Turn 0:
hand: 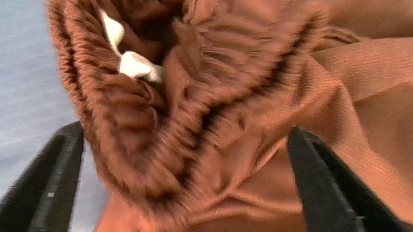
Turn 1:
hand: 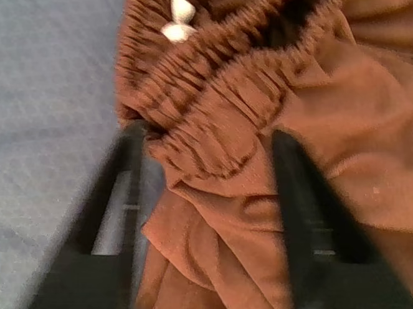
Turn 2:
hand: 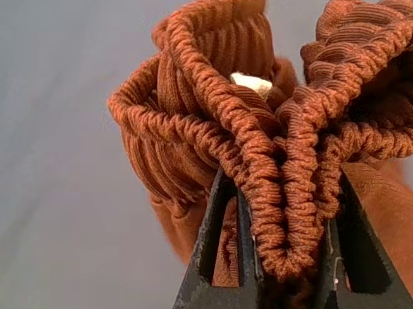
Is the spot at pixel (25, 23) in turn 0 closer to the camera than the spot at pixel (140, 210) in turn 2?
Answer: yes
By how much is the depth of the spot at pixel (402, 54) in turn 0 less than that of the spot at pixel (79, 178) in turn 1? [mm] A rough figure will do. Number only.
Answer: 51
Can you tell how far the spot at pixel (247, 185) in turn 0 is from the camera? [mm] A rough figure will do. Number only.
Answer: 175
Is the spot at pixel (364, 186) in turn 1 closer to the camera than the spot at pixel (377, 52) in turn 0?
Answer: no
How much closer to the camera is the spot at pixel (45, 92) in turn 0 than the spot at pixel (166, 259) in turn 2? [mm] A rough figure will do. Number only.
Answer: 258
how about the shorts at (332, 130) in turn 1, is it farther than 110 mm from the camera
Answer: yes
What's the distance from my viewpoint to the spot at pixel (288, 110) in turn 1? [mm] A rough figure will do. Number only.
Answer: 184
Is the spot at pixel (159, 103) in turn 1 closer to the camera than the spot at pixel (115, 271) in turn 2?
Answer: yes
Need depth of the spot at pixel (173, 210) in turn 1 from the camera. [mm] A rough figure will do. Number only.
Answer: 221
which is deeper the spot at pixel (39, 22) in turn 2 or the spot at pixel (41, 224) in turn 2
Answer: spot at pixel (39, 22) in turn 2
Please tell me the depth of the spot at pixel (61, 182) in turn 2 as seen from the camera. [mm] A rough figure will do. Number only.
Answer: 512
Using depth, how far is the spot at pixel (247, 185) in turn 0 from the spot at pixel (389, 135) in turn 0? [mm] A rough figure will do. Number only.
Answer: 74
